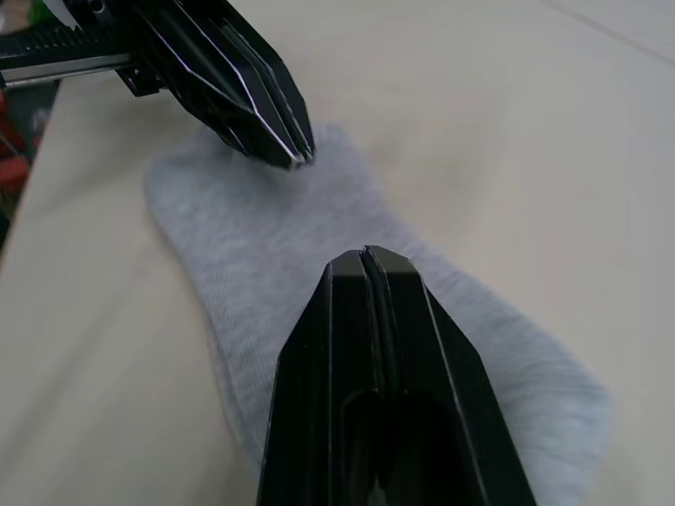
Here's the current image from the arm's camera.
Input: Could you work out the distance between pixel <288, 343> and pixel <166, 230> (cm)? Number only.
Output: 11.4
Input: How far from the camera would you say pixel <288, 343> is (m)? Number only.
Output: 0.063
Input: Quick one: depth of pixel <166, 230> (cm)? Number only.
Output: 15.8
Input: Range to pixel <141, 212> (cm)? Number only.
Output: 17.3
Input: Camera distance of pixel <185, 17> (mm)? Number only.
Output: 137
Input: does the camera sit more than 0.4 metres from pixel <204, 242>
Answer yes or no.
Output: No.
